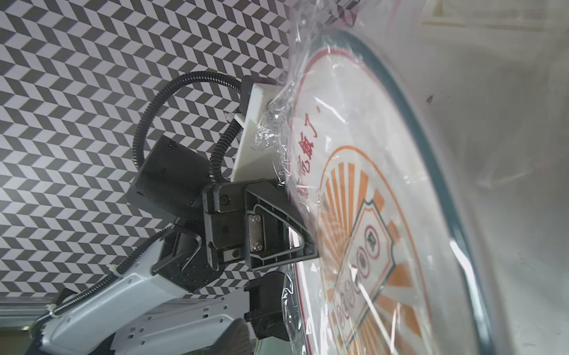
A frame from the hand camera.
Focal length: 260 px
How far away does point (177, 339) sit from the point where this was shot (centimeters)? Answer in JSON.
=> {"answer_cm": 39.5}
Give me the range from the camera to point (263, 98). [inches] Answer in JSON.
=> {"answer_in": 7.8}
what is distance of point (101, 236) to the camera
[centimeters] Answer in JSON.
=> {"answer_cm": 60.6}
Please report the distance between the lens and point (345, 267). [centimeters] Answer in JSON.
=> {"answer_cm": 13.0}
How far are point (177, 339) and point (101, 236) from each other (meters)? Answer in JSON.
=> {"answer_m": 0.336}
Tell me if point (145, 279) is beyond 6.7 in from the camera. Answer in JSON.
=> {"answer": true}
